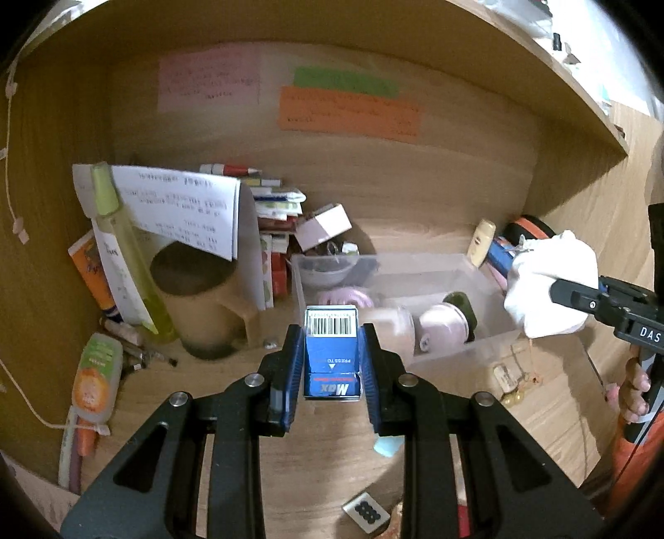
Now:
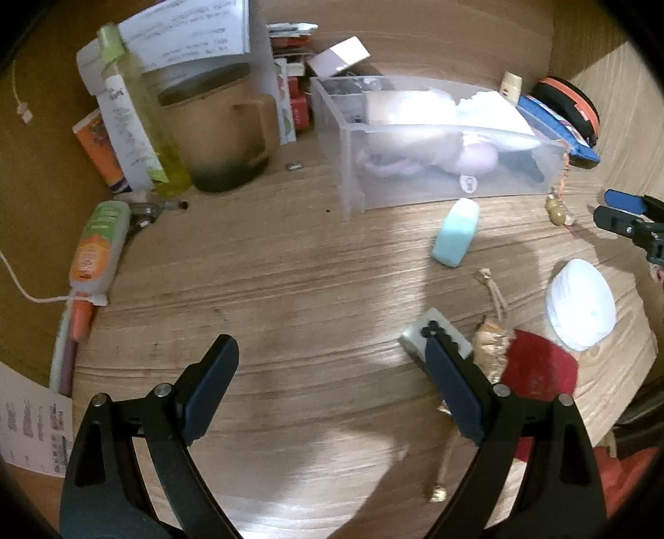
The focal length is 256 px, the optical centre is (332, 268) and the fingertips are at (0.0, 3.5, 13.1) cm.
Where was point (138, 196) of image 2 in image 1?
[130, 335]
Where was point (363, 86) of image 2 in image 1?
[340, 259]
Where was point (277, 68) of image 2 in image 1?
[262, 244]
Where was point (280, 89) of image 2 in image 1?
[263, 264]
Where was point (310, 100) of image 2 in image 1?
[290, 269]
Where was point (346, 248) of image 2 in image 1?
[310, 438]
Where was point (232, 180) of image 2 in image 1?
[217, 354]
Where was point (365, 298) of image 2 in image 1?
[322, 478]
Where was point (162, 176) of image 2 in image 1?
[152, 327]
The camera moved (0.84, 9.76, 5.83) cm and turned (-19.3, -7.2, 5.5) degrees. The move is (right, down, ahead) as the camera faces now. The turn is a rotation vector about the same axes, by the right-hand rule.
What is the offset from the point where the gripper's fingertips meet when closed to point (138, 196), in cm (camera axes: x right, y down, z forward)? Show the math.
Match in image 1: (130, 335)
Lens distortion: too large to triangulate
Estimated depth ≈ 21.4 cm
Right of the camera ≈ -21.5 cm
Down from the camera ≈ -8.0 cm
From the fingertips = (right, down, depth) - fingertips = (-21.5, -8.0, 21.4) - (0.0, 3.5, 13.1) = (-21.5, -11.5, 8.3) cm
Between the fingers? no
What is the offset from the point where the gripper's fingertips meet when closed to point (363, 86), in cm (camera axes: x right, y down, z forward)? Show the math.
Match in image 1: (340, 259)
Lens distortion: too large to triangulate
Estimated depth ≈ 23.6 cm
Right of the camera ≈ 3.5 cm
Down from the camera ≈ -20.8 cm
From the fingertips = (right, down, depth) - fingertips = (3.5, -20.8, 23.6) - (0.0, 3.5, 13.1) = (3.5, -24.3, 10.5) cm
Between the fingers? no
